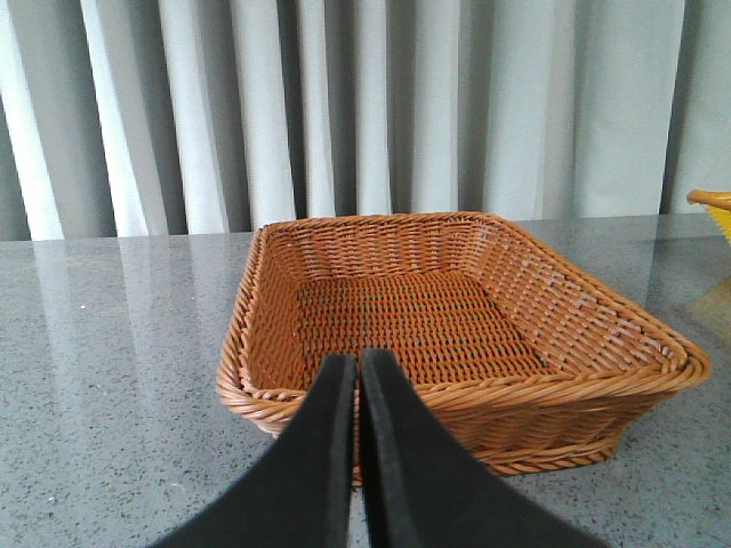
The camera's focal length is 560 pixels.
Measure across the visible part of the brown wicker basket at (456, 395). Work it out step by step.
Physical span: about 25.8 cm
Edge pixels: (237, 299), (704, 380)
Span in pixels = sqrt((704 - 237)^2 + (380 - 299)^2) = 474 px
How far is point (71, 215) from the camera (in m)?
0.74
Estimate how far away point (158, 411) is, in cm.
35.6
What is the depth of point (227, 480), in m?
0.29
